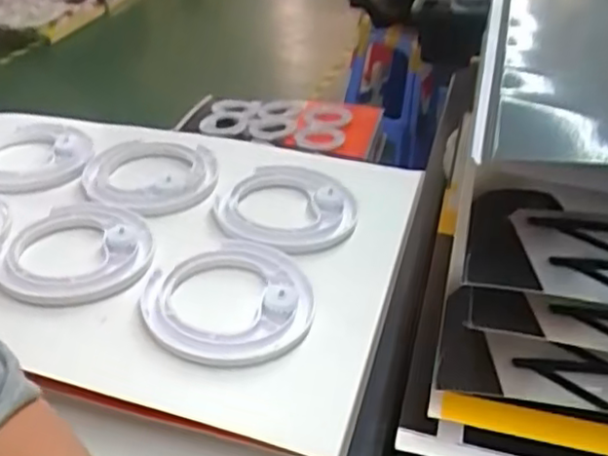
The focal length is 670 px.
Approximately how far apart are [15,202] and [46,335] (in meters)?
0.160

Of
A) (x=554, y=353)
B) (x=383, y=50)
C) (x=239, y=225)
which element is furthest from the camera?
(x=383, y=50)

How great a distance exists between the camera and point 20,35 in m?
2.645

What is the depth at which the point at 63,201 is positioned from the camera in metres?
0.616

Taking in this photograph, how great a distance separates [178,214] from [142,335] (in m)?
0.135

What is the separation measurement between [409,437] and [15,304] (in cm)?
36.8

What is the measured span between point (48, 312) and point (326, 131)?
4.316 ft

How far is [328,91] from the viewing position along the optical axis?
2477 mm

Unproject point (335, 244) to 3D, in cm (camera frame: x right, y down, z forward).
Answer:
(2.8, 1.4, 59.3)

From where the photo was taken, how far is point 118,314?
1.671 feet

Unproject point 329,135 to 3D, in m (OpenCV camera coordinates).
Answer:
(0.067, -0.241, 1.763)

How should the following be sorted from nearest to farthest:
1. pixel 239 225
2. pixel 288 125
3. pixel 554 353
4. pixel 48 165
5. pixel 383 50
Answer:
pixel 554 353 → pixel 239 225 → pixel 48 165 → pixel 288 125 → pixel 383 50

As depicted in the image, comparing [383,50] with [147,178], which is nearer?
[147,178]

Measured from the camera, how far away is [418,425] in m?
0.271

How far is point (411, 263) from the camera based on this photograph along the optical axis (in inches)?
15.68

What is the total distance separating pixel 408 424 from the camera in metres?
0.272

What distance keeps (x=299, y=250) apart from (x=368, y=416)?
0.965 feet

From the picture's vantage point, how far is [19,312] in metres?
0.515

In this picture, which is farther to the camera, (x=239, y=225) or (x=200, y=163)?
(x=200, y=163)

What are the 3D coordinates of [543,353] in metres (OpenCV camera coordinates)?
(0.089, 0.047, 0.251)

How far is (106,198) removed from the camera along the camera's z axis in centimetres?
61.8

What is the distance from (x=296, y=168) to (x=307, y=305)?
0.619 feet

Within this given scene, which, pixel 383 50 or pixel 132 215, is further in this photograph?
pixel 383 50
